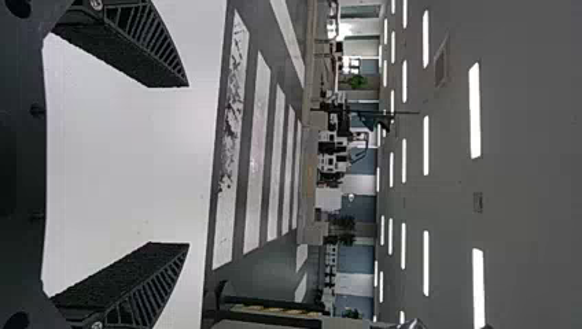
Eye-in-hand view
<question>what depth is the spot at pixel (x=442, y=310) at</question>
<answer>4.90 meters or so.</answer>
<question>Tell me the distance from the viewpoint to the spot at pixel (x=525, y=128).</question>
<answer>Looks like 2.83 meters.</answer>
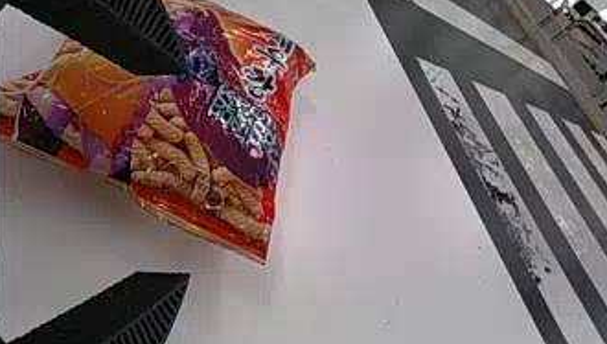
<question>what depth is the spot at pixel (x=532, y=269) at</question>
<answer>2.04 meters or so.</answer>
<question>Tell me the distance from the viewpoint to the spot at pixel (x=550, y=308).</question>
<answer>Looks like 1.92 meters.</answer>
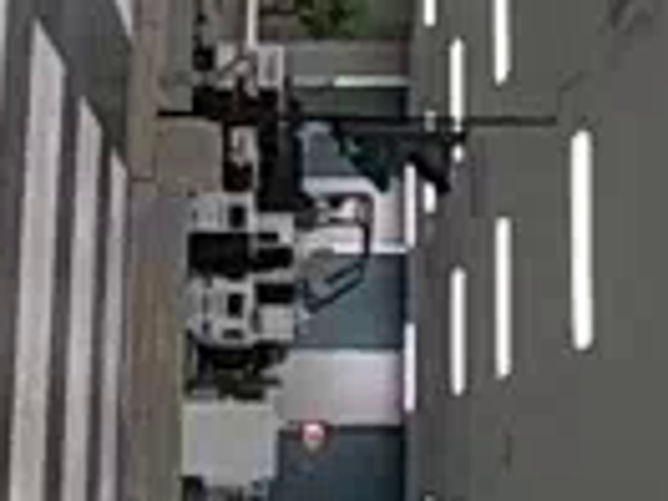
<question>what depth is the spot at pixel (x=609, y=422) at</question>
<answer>6.05 meters or so.</answer>
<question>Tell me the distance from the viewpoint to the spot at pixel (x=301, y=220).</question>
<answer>Looks like 11.01 meters.</answer>
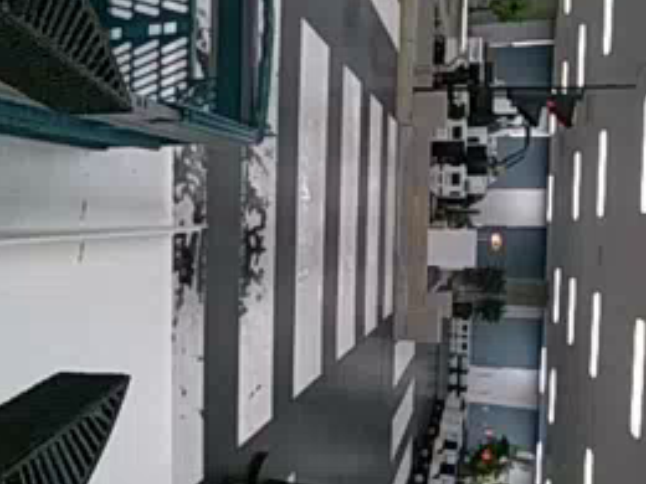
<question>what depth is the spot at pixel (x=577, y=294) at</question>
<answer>9.50 meters or so.</answer>
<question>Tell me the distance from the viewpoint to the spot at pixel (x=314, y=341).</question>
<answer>Looks like 3.54 meters.</answer>
